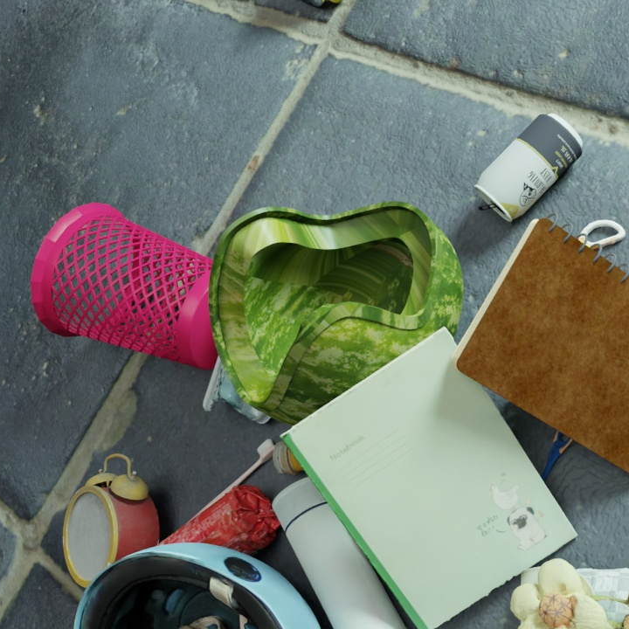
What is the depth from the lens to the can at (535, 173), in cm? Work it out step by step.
Edges: (568, 123), (482, 209)
Actual span parallel to the image plane ≈ 13.5 cm
Span in pixels = √((568 - 482)² + (209 - 123)²) = 122 px
Focal length ≈ 800 px
Depth = focal length × actual span / span in pixels = 800 × 13.5 / 122 = 88.5 cm
